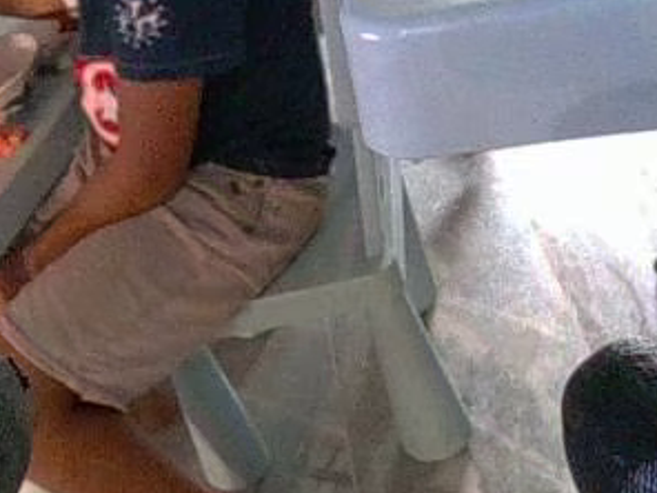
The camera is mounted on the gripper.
(1) Estimate depth: the surface at (x=76, y=400).
Solution: 81.9cm
(2) What's the distance to the surface at (x=460, y=1) from the camera position?
Solution: 25.9cm
(3) camera to the surface at (x=482, y=312) distance pls
Solution: 120.6cm
(4) Estimate the camera's range to the surface at (x=507, y=16).
Solution: 25.5cm
(5) Estimate, in the real 3D scene, the distance from the surface at (x=238, y=409) to the surface at (x=65, y=63).
Solution: 45.5cm
(6) Which one is farther, camera-wise: the surface at (x=65, y=63) or the surface at (x=216, y=5)?
Solution: the surface at (x=65, y=63)
(7) In this picture, how far from the camera is the surface at (x=238, y=409)?
Solution: 106.0cm
